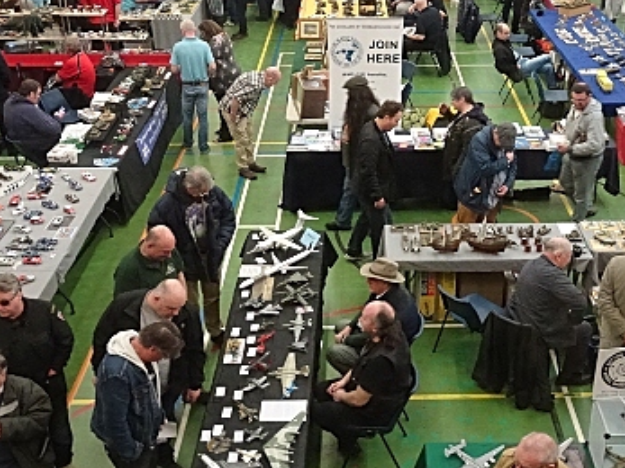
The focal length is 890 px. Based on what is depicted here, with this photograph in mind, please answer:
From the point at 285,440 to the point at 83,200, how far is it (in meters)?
3.86

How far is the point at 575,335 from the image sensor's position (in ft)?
21.2

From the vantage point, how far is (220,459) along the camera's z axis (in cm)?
531

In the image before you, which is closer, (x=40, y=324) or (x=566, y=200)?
(x=40, y=324)

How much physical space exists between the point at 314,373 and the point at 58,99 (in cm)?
572

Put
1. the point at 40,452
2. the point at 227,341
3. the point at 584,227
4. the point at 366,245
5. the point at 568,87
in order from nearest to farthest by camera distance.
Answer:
the point at 40,452 < the point at 227,341 < the point at 584,227 < the point at 366,245 < the point at 568,87

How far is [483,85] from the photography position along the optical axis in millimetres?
13183

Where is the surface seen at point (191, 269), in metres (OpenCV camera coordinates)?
(-0.94, 0.27, 7.06)

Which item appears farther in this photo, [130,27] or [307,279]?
[130,27]

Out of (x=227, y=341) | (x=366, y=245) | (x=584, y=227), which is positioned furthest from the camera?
(x=366, y=245)

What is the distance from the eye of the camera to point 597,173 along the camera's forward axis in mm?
8930

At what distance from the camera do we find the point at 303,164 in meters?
9.50

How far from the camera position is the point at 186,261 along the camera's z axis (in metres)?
7.01

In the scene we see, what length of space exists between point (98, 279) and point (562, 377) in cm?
444

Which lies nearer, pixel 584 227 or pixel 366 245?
pixel 584 227

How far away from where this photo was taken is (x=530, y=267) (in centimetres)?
636

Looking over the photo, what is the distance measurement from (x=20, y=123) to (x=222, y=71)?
2687 mm

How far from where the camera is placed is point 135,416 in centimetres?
494

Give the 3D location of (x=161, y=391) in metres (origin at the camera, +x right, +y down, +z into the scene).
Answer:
(-0.97, 1.02, 5.88)

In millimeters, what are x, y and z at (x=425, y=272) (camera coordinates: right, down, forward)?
(970, 329, 7509)

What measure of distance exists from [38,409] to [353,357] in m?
2.13

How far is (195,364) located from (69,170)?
3550mm

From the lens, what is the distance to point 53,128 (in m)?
9.33
